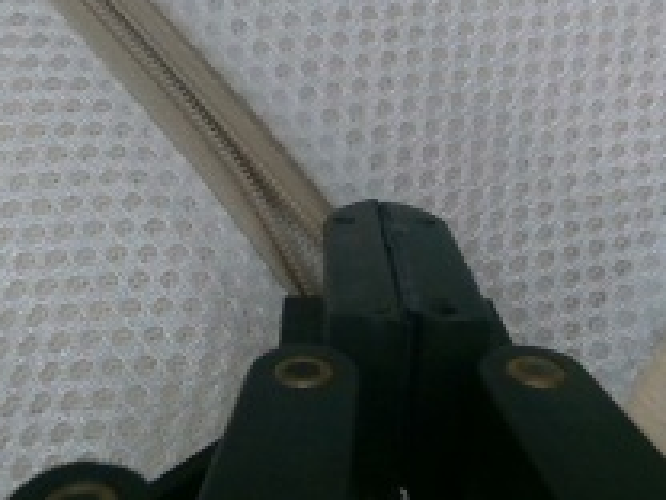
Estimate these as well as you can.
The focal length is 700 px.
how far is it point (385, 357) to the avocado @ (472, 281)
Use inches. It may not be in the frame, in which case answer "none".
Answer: none
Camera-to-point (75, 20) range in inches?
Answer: Approx. 5.0 inches.
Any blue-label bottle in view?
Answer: No.
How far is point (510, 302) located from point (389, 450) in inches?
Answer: Approx. 1.5 inches.
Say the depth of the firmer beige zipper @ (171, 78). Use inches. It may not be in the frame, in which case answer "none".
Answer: Approx. 4.4 inches.
